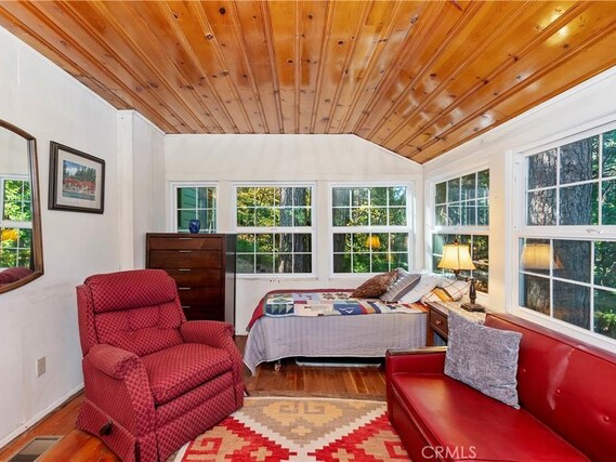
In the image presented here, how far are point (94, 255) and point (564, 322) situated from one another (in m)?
3.42

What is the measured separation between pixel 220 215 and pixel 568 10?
340 centimetres

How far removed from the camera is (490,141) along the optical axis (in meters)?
2.58

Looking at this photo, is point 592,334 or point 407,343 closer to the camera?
point 592,334

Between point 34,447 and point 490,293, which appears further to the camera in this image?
point 490,293

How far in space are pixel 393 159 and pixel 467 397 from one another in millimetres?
2877

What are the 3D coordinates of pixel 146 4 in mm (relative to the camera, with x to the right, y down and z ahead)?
(-793, -1110, 1529)

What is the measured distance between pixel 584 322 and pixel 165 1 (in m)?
2.81

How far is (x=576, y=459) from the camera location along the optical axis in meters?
1.22

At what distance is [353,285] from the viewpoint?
3924 mm

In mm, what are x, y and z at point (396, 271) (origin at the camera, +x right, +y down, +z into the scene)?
(967, 438, 3442)

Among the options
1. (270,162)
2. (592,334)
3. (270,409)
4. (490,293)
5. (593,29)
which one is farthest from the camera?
(270,162)

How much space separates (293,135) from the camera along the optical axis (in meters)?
3.83

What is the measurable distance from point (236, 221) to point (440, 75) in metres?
2.70

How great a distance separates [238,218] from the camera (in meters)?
3.91

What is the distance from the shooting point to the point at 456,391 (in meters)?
1.68

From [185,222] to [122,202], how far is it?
1013mm

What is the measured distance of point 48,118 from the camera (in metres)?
2.11

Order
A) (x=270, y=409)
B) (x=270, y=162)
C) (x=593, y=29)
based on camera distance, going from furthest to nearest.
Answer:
(x=270, y=162)
(x=270, y=409)
(x=593, y=29)

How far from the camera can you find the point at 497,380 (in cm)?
161

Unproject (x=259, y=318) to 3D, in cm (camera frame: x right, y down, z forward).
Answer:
(-43, 78, 277)

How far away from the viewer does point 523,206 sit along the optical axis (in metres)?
2.32

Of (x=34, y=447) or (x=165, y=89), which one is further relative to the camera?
(x=165, y=89)
